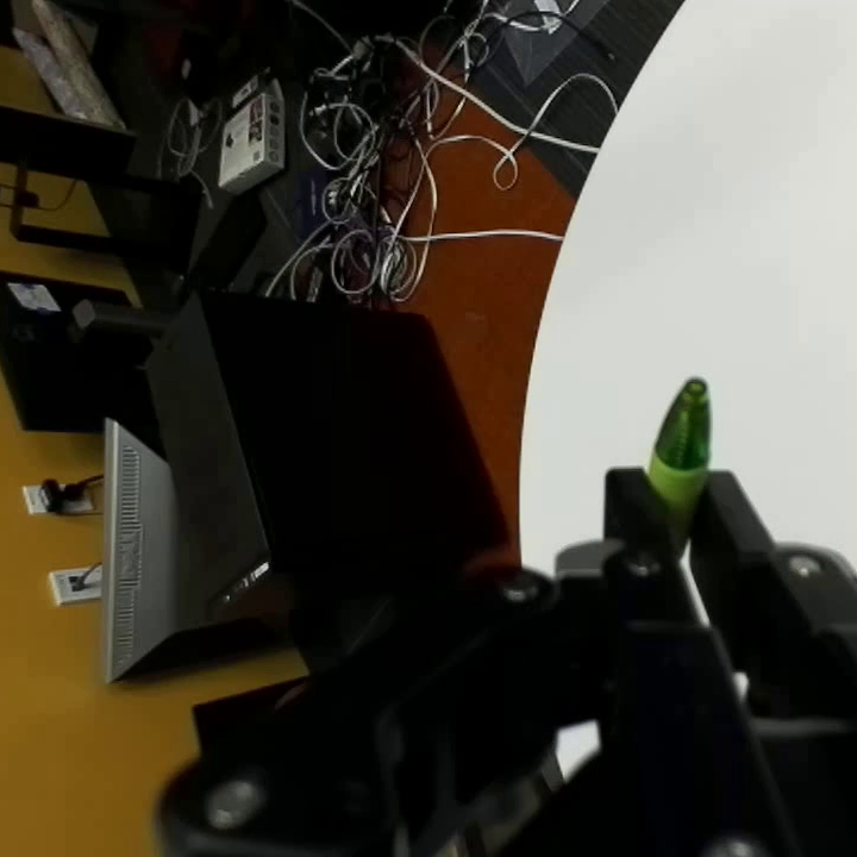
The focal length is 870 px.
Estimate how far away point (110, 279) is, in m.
2.459
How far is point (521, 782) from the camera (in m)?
0.120
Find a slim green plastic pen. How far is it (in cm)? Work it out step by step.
Position in the image: (686, 433)
Opposite edges: (652, 450), (709, 468)
Size in pixels = √((709 − 652)² + (468 − 450)²) = 60 px
Actual size ≈ 1.1 cm
Distance = focal length × actual size ÷ size in pixels = 870 × 1.1 ÷ 60 = 16.0 cm
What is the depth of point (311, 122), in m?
1.957
